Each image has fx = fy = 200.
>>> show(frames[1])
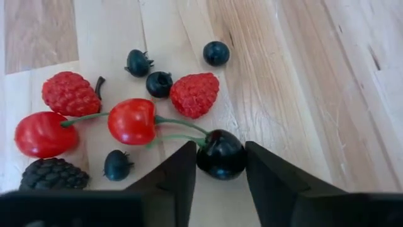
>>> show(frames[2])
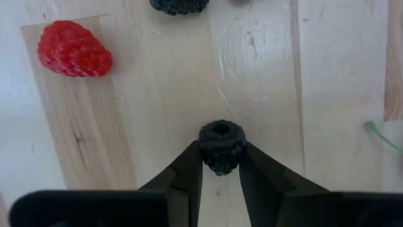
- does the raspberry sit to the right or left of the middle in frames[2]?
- Left
